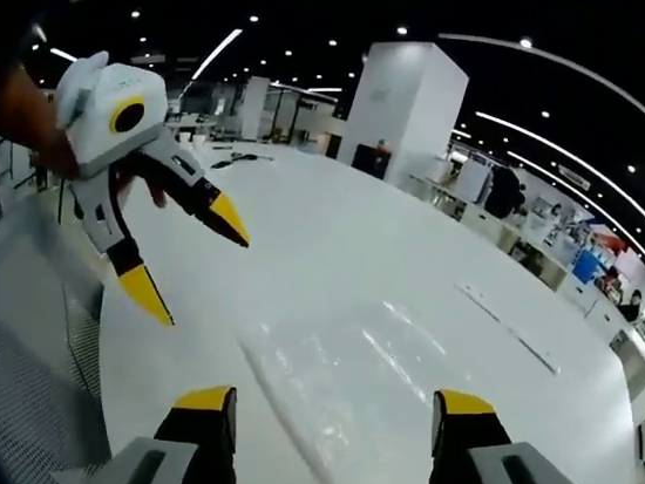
Q: Taking 100 cm as the threshold, is the spot at (x=385, y=227) beyond it from the camera? True or false?
A: false
Q: Tell me how far into the scene the spot at (x=387, y=415) sits, measured from the camera. Give it in cm.
A: 18.1
Q: Could you estimate how far the spot at (x=405, y=283) is from the camera? Give it in cm.
A: 40.4
Q: Distance of the spot at (x=196, y=315) from the lens? Give it in cm.
A: 23.6
Q: Determine the additional camera distance of the spot at (x=287, y=181) over the spot at (x=287, y=325). Give it in cm.
A: 55.7
